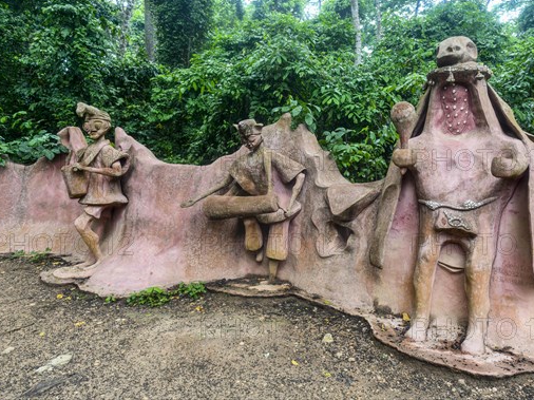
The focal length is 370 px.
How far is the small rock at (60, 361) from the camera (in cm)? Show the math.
Endpoints: (48, 364), (72, 354)
Real size ≈ 18.5 cm
Apparent size = √((72 − 48)² + (364 − 354)²) = 26 px
Depth = focal length × real size ÷ apparent size = 370 × 18.5 ÷ 26 = 263.3 cm
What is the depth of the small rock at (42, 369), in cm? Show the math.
Endpoints: (34, 372), (51, 367)
Real size ≈ 12.7 cm
Apparent size = √((51 − 34)² + (372 − 367)²) = 18 px
Depth = focal length × real size ÷ apparent size = 370 × 12.7 ÷ 18 = 261.1 cm
